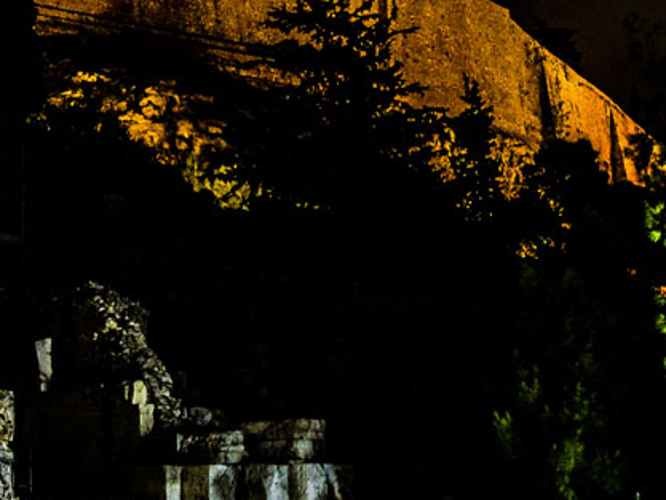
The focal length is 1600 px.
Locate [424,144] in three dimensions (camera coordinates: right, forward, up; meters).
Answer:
(2.22, 39.73, 2.59)

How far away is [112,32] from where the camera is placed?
61366mm

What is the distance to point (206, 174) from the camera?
43031 mm

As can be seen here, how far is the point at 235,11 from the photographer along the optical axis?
65768 mm

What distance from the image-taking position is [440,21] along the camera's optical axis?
239 ft

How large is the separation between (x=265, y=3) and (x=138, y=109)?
46.9ft

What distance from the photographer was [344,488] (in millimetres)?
19007

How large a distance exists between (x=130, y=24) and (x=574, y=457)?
1686 inches

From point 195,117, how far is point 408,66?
15573 mm

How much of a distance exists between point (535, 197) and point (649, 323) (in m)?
17.1

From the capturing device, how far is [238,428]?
1939 centimetres

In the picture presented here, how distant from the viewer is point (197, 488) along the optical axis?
730 inches

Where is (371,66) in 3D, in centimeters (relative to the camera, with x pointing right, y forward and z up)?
(92, 3924, 447)

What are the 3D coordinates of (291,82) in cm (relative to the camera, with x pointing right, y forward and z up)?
(-163, 6267, 655)

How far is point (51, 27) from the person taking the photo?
5946cm

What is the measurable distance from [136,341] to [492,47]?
57.8 m

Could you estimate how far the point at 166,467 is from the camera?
1858cm
